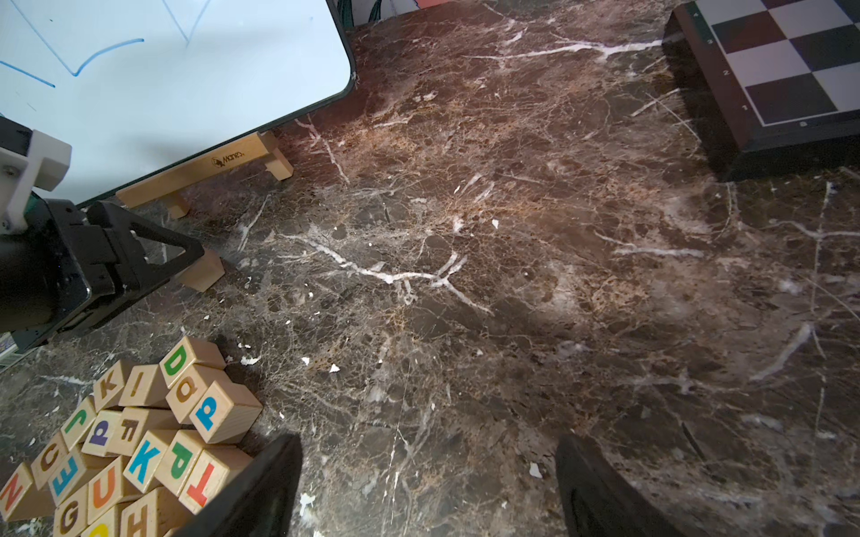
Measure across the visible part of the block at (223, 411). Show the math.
Real span ≈ 3.9 cm
Edge pixels: (203, 396), (246, 430)
Span in the image = √((246 - 203)² + (430 - 396)²) = 55 px
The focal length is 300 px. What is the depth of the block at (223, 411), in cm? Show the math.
Distance from the camera = focal length · real span / span in the image = 300 · 3.9 / 55 = 21.3 cm
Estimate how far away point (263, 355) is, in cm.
25.8
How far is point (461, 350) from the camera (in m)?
0.208
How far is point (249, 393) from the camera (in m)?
0.240
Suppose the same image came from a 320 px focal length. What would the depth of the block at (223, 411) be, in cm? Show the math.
Distance from the camera = focal length · real span / span in the image = 320 · 3.9 / 55 = 22.7 cm
